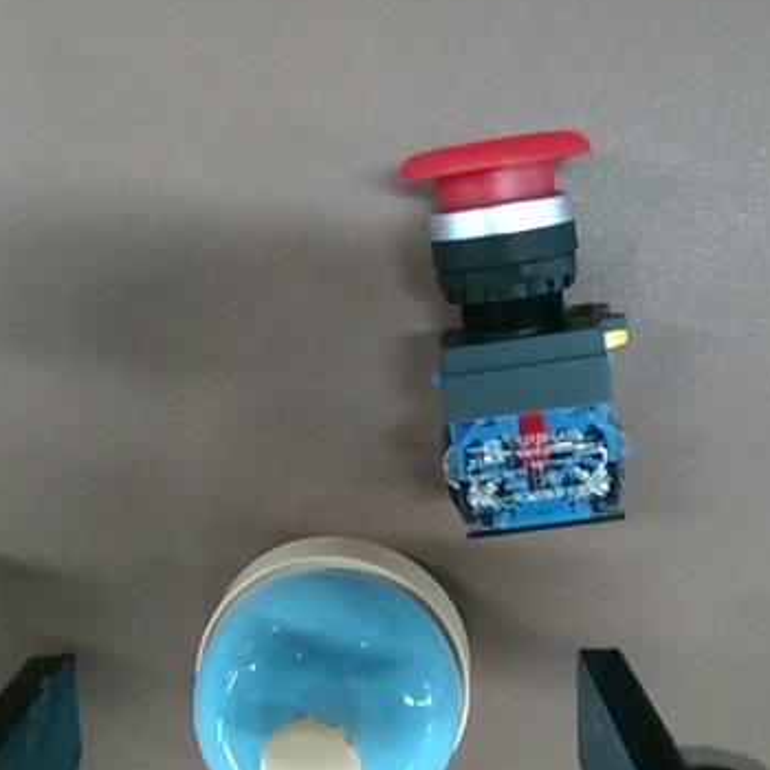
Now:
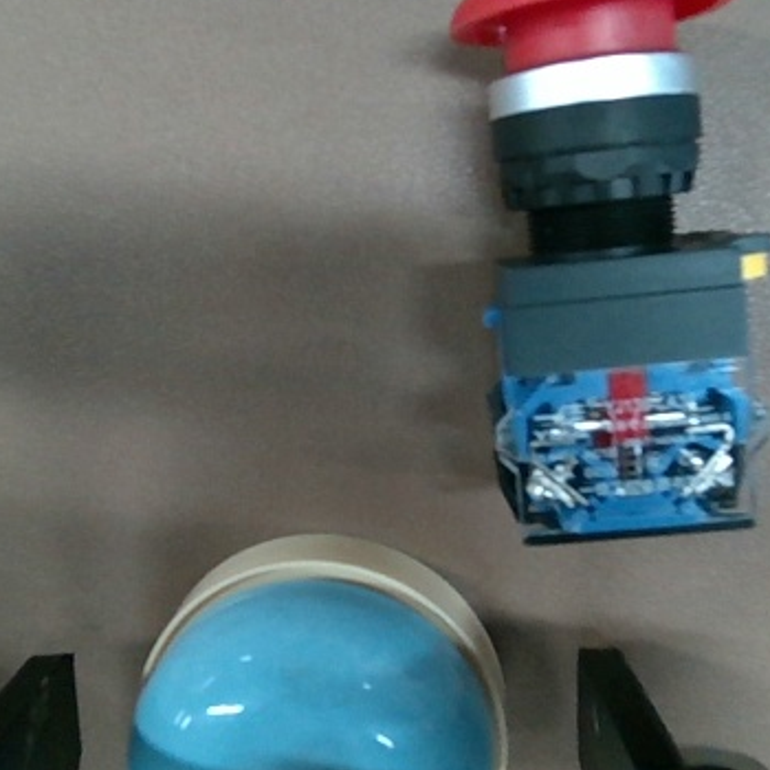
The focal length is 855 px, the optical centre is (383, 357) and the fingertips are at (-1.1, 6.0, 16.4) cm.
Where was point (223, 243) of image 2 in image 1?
[252, 310]
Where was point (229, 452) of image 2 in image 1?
[258, 477]
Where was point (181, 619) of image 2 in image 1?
[228, 602]
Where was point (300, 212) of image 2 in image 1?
[303, 292]
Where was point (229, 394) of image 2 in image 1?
[256, 434]
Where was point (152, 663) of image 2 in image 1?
[208, 634]
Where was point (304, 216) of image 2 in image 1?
[306, 296]
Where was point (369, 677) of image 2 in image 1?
[366, 638]
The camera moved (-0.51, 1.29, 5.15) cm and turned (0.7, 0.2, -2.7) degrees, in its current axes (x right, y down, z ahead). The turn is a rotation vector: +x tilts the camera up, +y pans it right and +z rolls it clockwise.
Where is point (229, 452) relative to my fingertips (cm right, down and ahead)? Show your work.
Same point in image 1: (258, 477)
Lens distortion: small
Without the rotation = (258, 477) rotated by (-0.7, -0.2, 2.7) degrees = (249, 482)
Parallax in y = 482 - 452 = 30 px
Pixels from centre = 482 - 357 = 125 px
Depth = (focal length · move down - pixels from centre · move ahead) / parallax = (855 · 1.29 - 125 · 5.15) / 30 = (1102.95 - 643.75) / 30 = 459.2 / 30 = 15.3 cm
Right of the camera = (x - centre x) · depth / focal length = (229 - 383) · 15.3 / 855 = -2.8 cm
Down from the camera = (y - centre y) · depth / focal length = (452 - 357) · 15.3 / 855 = 1.7 cm
From the fingertips = (right, down, depth) - fingertips = (-2.8, 1.7, 15.3) - (-1.1, 6.0, 16.4) = (-1.7, -4.3, -1.1) cm
Between the fingers? no
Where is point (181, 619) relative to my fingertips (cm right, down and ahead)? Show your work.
Same point in image 1: (228, 602)
Lens distortion: small
Without the rotation = (228, 602) rotated by (-0.7, -0.2, 2.7) degrees = (213, 606)
Parallax in x = 213 - 181 = 32 px
Pixels from centre = 213 - 383 = -170 px
Depth = (focal length · move right - pixels from centre · move ahead) / parallax = (855 · (-0.51) - (-170) · 5.15) / 32 = (-436.05 - (-875.5)) / 32 = 439.45 / 32 = 13.7 cm
Right of the camera = (x - centre x) · depth / focal length = (181 - 383) · 13.7 / 855 = -3.2 cm
Down from the camera = (y - centre y) · depth / focal length = (619 - 357) · 13.7 / 855 = 4.2 cm
From the fingertips = (right, down, depth) - fingertips = (-3.2, 4.2, 13.7) - (-1.1, 6.0, 16.4) = (-2.1, -1.8, -2.7) cm
Between the fingers? no
